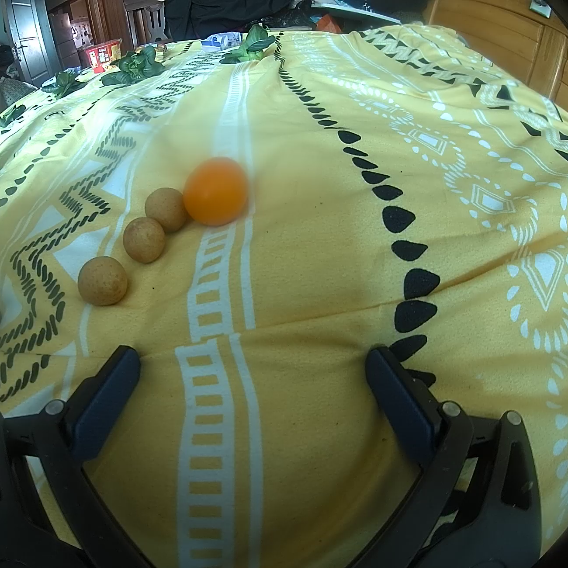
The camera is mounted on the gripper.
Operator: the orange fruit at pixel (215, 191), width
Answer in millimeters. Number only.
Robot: 34
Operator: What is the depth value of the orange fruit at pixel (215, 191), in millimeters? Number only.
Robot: 123
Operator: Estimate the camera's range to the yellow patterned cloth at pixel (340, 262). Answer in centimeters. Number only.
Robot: 10.3
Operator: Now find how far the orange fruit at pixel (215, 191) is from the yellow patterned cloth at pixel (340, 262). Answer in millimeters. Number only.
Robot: 66
